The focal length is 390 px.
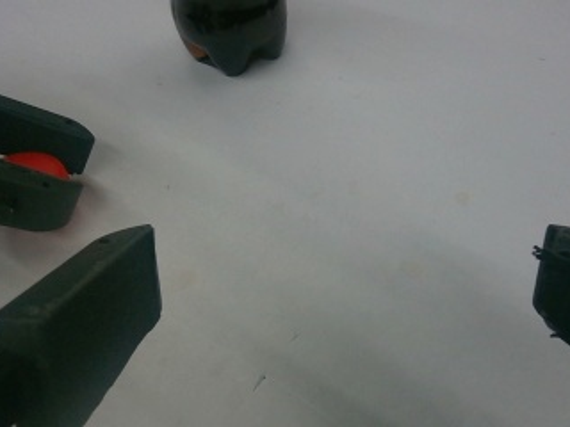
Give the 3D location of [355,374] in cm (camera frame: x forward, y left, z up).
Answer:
(13.0, -2.4, -5.5)

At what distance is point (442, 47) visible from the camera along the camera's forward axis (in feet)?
0.755

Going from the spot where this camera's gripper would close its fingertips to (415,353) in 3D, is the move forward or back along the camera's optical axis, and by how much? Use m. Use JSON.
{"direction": "forward", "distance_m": 0.021}

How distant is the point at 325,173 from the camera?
18.1 centimetres

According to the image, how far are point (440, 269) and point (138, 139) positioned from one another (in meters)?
0.159

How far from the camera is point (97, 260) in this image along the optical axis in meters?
0.075

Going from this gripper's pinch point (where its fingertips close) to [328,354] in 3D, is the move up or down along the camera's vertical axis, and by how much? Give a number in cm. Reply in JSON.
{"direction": "down", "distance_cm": 4.3}

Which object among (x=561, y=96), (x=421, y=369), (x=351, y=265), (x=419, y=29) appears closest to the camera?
(x=421, y=369)

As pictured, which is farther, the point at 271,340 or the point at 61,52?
the point at 61,52

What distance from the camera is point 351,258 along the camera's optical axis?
6.10 inches

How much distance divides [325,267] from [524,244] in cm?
8.2

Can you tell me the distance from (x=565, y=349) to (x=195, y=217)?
0.496ft

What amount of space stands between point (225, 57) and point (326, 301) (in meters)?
0.143

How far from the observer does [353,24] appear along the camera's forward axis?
0.826 ft

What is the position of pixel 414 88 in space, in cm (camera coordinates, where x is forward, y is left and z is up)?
(21.0, -7.2, 7.0)

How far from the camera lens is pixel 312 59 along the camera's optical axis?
0.760ft

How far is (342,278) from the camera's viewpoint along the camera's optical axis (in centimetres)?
15.0

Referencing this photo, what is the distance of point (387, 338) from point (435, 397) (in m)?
0.024

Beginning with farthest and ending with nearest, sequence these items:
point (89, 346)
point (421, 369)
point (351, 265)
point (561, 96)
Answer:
point (561, 96) > point (351, 265) > point (421, 369) > point (89, 346)

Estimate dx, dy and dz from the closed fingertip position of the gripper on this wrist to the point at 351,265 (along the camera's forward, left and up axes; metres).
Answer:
(0.041, -0.011, -0.014)

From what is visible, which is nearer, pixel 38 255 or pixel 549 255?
pixel 549 255

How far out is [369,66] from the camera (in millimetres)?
224

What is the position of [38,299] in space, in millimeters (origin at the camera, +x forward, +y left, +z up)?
(63, 39, -14)

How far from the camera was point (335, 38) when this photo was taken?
0.243 metres

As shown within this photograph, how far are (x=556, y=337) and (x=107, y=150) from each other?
0.211m

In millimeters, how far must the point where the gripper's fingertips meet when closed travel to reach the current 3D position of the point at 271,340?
52

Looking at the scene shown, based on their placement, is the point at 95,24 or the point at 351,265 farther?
the point at 95,24
